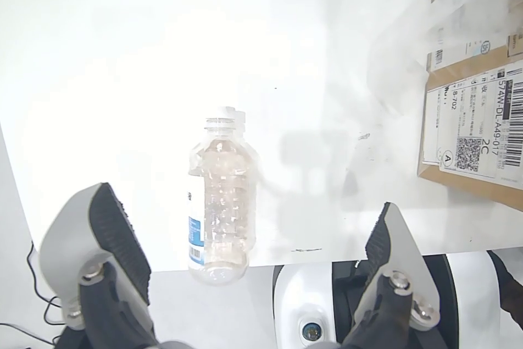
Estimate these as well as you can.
Prompt: What's the span of the bottle along its longest direction, in meters?
Response: Around 0.189 m.

